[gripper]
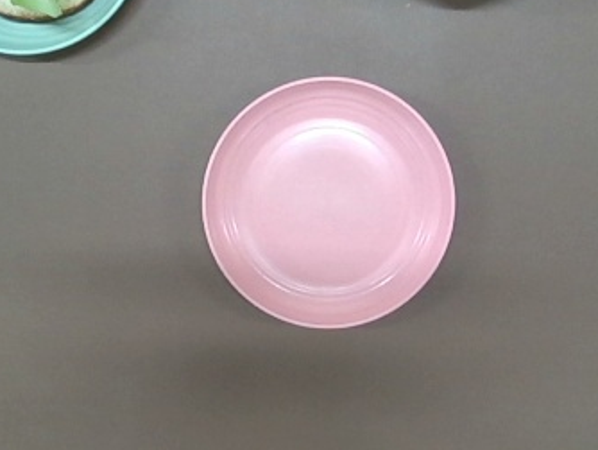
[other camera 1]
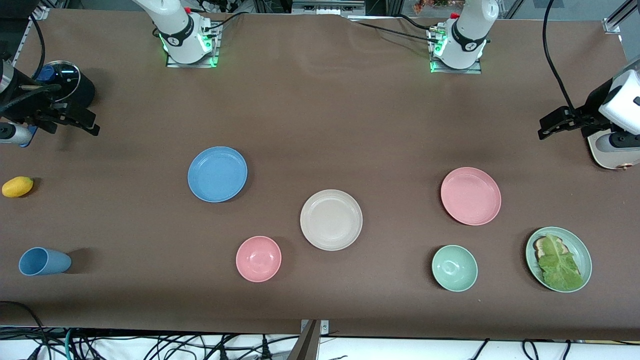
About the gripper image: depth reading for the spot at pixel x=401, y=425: 0.59 m
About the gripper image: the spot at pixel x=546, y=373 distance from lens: 0.58 m
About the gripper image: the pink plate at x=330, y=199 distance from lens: 0.56 m
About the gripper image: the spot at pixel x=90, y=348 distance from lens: 0.59 m
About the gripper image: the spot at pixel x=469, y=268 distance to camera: 0.57 m
